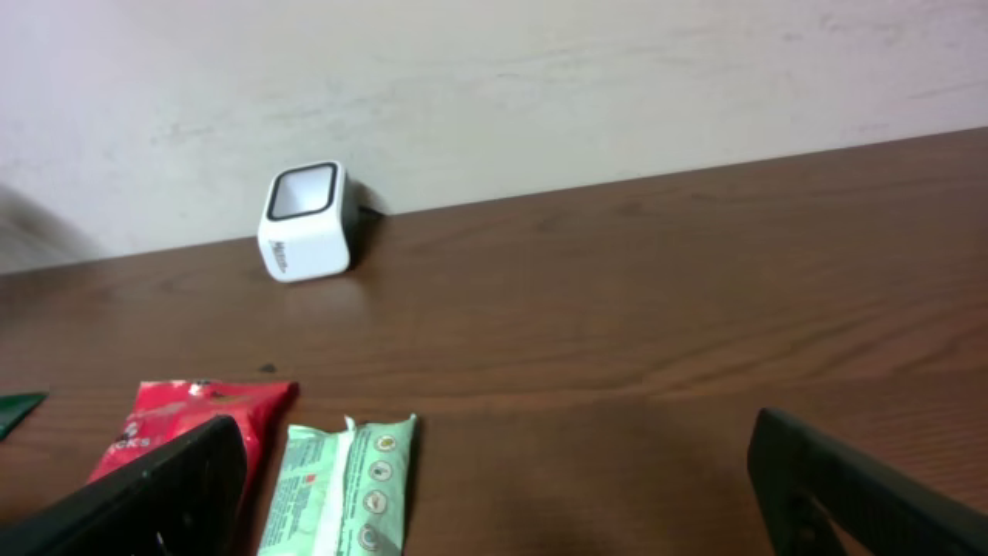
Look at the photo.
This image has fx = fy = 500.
[request] In a left-right mirrored copy of the photo, which side of the pale green packet seen at (x=337, y=502) is the red packet seen at (x=176, y=403) on, left or right?
[reply] right
[request] Scanning the photo from top to bottom, do you reach the red packet seen at (x=176, y=403) after the pale green packet seen at (x=337, y=502)?
[reply] no
[request] Which way, right or left, would I slide the gripper in a photo edit to move it toward the pale green packet seen at (x=337, y=502)?
[reply] left
